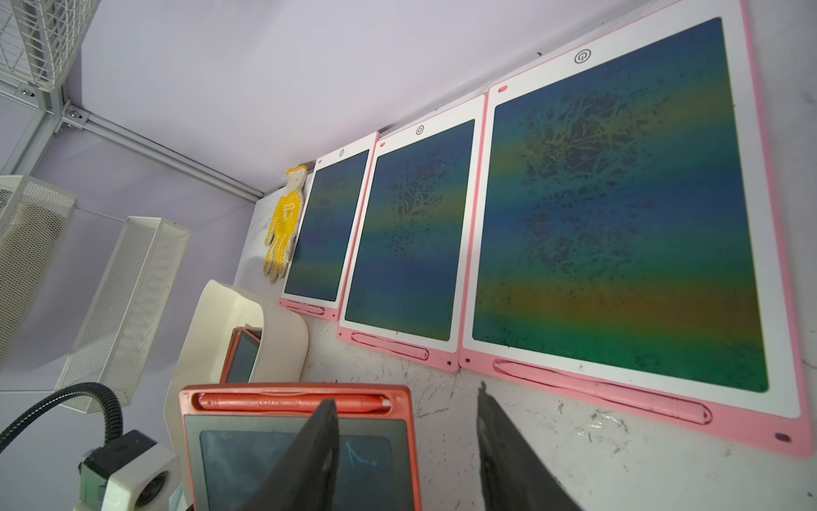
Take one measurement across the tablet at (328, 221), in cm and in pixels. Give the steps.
Physical size ≈ 28.7 cm
Endpoints: (308, 314), (345, 146)
Size in pixels = √((345 - 308)² + (314 - 146)²) = 172 px
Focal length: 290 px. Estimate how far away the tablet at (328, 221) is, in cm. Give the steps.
Depth = focal length × physical size / size in pixels = 290 × 28.7 / 172 = 48.4 cm
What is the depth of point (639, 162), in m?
0.211
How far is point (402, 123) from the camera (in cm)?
46.1
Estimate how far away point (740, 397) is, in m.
0.151
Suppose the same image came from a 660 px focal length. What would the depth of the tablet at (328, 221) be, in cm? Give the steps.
Depth = focal length × physical size / size in pixels = 660 × 28.7 / 172 = 110.1 cm
